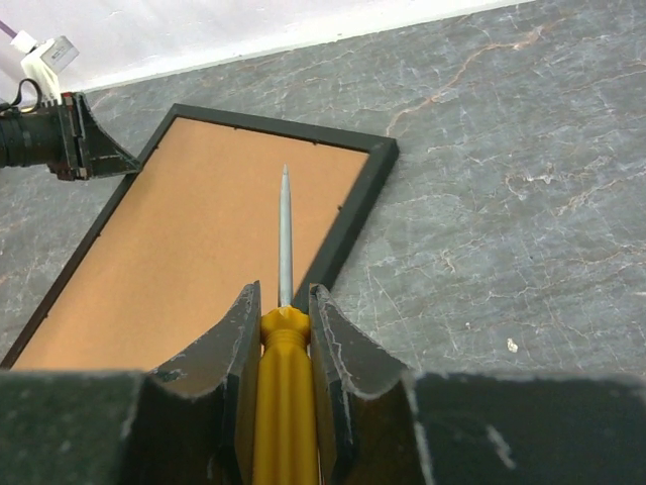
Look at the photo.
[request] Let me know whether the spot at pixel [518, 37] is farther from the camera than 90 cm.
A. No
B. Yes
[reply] A
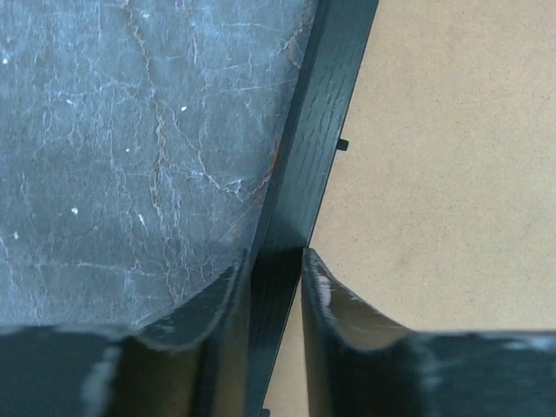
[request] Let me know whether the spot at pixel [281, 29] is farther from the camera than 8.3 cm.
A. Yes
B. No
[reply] A
